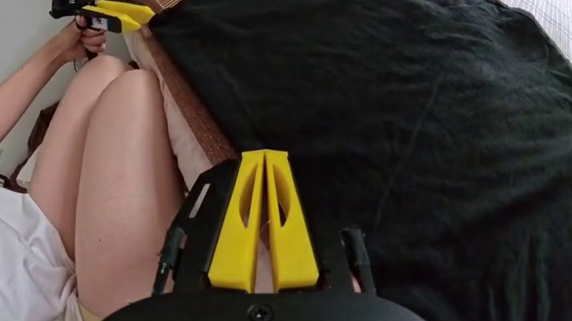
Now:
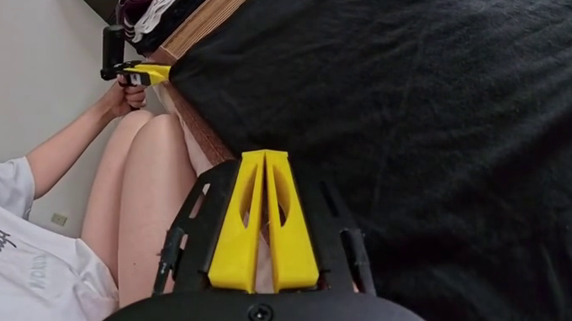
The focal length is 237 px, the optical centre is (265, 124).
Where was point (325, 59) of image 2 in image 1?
[343, 70]
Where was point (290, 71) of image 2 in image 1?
[303, 70]
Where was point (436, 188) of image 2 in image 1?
[425, 224]
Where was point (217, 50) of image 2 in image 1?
[216, 15]
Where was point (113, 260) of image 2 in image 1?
[67, 226]
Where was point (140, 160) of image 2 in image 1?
[110, 120]
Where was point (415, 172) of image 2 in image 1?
[411, 207]
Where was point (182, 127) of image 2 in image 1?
[161, 89]
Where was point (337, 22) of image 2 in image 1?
[359, 33]
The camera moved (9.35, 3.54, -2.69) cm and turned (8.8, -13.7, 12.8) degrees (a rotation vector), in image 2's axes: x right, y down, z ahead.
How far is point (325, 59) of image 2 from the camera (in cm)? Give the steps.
Same point in image 1: (343, 70)
Lens distortion: small
Without the rotation = (343, 70) rotated by (-8.8, 13.7, -12.8) degrees = (397, 80)
Shift in x = 397 - 325 = 72 px
Pixels from centre = 397 - 265 = 132 px
Depth = (focal length · move right - pixels from centre · move ahead) / shift = (237 · 9.35 - 132 · (-2.69)) / 72 = (2215.95 - (-355.08)) / 72 = 2571.03 / 72 = 35.7 cm
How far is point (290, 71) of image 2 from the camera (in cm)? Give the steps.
Same point in image 1: (303, 70)
Lens distortion: small
Without the rotation = (303, 70) rotated by (-8.8, 13.7, -12.8) degrees = (353, 91)
Shift in x = 353 - 290 = 63 px
Pixels from centre = 353 - 265 = 88 px
Depth = (focal length · move right - pixels from centre · move ahead) / shift = (237 · 9.35 - 88 · (-2.69)) / 63 = (2215.95 - (-236.72)) / 63 = 2452.67 / 63 = 38.9 cm
